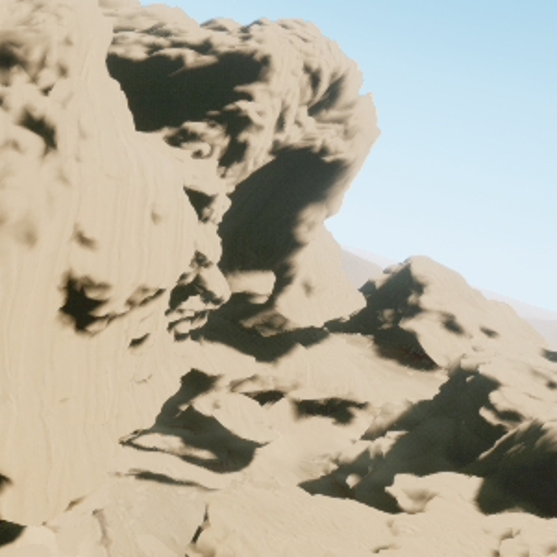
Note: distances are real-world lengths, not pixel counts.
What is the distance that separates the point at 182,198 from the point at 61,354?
551 inches

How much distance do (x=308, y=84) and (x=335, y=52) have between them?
18.7ft

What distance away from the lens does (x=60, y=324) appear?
125 feet

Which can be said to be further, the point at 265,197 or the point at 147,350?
the point at 265,197

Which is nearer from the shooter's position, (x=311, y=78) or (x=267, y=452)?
(x=311, y=78)

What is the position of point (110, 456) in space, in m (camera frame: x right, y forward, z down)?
(-9.81, 38.06, 10.45)

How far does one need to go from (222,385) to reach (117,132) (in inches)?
1408

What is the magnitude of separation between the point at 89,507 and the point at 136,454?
8760 mm

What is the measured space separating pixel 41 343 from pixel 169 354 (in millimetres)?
17630

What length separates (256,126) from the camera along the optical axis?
56560mm

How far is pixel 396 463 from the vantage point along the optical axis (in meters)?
59.7

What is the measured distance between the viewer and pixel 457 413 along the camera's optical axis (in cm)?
6716

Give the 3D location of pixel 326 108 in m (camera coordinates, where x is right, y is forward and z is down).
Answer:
(5.80, 67.45, -20.03)

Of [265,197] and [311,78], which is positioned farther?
[265,197]

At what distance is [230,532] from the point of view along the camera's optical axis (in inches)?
1331

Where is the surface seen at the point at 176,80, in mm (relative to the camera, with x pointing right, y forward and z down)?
(-9199, 55035, -18543)

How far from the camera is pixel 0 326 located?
110 feet

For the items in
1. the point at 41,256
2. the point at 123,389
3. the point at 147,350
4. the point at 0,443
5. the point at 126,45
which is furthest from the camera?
the point at 126,45

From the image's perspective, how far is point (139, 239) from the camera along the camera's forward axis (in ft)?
135

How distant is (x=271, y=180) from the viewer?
214ft

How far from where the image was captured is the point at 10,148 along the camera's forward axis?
3812cm

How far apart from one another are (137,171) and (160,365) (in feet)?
57.6

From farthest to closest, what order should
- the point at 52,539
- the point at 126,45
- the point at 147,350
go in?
the point at 126,45, the point at 52,539, the point at 147,350
